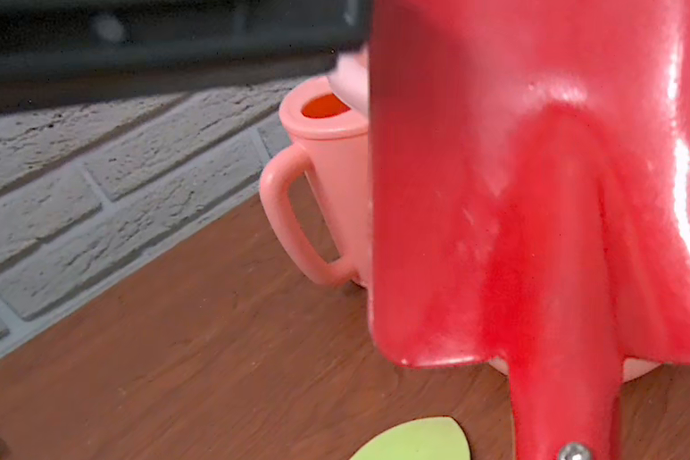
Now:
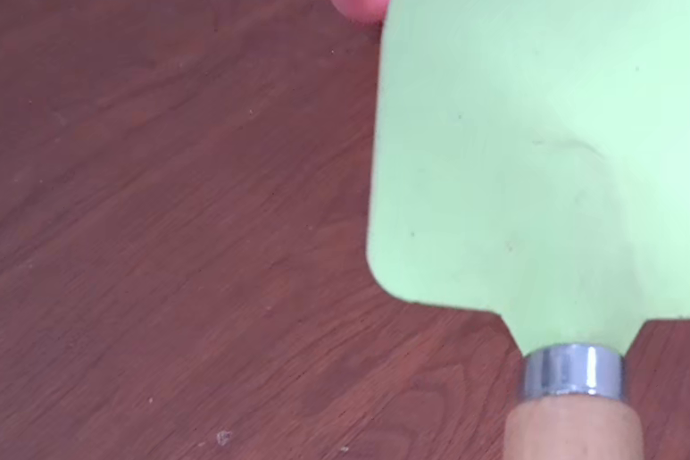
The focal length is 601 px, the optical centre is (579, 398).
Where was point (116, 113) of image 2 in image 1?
[162, 381]
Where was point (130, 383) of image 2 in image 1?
out of view
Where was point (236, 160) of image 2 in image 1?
[242, 401]
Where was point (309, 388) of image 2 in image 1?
out of view
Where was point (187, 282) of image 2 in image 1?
out of view
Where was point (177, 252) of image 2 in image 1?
out of view
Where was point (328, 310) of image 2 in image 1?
out of view
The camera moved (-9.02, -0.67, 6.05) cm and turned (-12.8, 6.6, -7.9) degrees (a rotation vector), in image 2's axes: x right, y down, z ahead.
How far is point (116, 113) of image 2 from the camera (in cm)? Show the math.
Same point in image 1: (162, 381)
Lens distortion: small, but non-square pixels can throw off triangulation
Estimated depth: about 30.9 cm
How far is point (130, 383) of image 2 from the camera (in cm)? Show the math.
Same point in image 1: out of view, so can't triangulate
Estimated depth: about 24.2 cm
